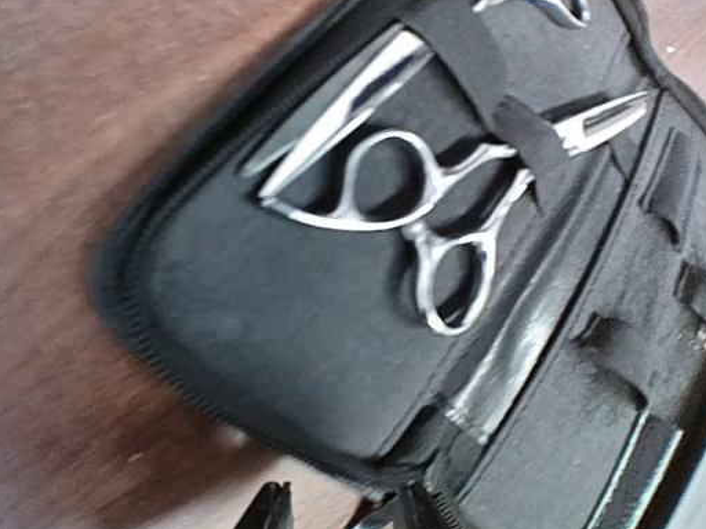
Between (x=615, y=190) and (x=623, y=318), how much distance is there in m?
0.05

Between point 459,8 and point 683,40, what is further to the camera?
point 683,40

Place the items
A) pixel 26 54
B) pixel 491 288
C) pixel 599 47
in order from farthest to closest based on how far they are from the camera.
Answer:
pixel 599 47, pixel 491 288, pixel 26 54

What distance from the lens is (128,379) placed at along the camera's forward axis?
92 mm

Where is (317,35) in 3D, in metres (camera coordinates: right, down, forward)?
(-0.008, -0.056, 0.104)

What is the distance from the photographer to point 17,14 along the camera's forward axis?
0.07 m

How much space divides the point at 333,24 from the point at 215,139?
1.67 inches

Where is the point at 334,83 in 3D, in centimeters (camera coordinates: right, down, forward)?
(-0.4, -4.1, 10.0)

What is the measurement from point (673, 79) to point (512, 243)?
0.452 ft

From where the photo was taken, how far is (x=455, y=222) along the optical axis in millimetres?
121

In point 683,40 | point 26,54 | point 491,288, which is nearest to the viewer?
point 26,54

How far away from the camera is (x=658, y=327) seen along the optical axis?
15.3 centimetres

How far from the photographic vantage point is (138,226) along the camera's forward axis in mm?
89

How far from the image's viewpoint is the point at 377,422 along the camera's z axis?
118 millimetres

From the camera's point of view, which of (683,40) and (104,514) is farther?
(683,40)

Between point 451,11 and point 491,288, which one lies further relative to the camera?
point 491,288

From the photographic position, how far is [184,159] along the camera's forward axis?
0.307 feet

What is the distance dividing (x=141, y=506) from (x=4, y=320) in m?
0.06

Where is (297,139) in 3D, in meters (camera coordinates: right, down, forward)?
(-0.012, -0.027, 0.098)

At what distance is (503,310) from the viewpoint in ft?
0.44

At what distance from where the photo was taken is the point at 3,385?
0.08 m

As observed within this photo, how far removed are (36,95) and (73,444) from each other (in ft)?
0.25

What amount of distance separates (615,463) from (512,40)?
0.493 ft
